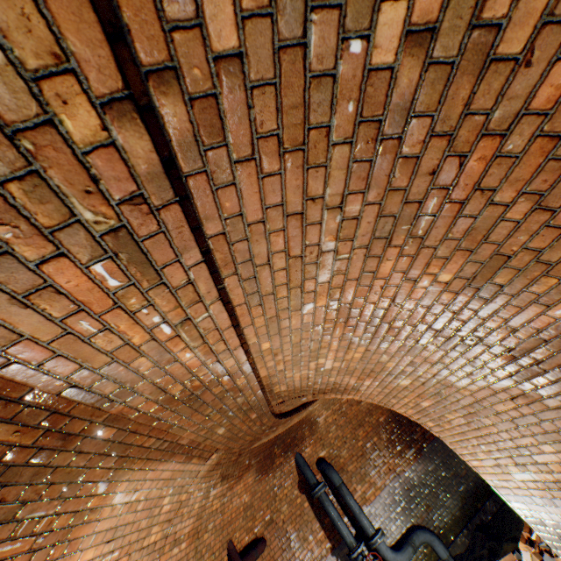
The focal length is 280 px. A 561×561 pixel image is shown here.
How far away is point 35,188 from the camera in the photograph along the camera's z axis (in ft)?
2.22

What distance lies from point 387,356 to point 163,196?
2.70 metres

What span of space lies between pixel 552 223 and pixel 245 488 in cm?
678

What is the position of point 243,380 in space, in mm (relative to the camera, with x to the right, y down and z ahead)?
(-328, 883, 2469)

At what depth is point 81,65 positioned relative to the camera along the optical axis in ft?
1.92

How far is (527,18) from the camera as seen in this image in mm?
778

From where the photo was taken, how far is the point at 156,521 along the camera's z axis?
10.3 ft

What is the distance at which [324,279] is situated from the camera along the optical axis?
1.79 metres

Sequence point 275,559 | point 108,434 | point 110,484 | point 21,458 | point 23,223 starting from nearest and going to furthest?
point 23,223 → point 21,458 → point 108,434 → point 110,484 → point 275,559

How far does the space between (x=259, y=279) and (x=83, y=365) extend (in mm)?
917

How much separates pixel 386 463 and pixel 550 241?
27.6 feet

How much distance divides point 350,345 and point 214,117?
7.85 ft

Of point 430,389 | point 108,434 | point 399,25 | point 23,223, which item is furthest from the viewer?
point 430,389

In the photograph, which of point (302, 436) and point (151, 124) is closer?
point (151, 124)

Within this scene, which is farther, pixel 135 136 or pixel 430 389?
pixel 430 389

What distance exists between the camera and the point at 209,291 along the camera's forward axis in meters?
1.34

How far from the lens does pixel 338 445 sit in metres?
7.72

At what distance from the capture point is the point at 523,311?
1759 millimetres

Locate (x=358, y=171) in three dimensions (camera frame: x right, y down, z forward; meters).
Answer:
(0.33, -0.45, 1.16)

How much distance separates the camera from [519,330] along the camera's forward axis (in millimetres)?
1902

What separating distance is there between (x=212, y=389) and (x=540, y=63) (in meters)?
2.41

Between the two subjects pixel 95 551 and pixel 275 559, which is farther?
pixel 275 559

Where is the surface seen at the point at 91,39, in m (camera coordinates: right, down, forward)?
(-0.38, -0.49, 0.57)
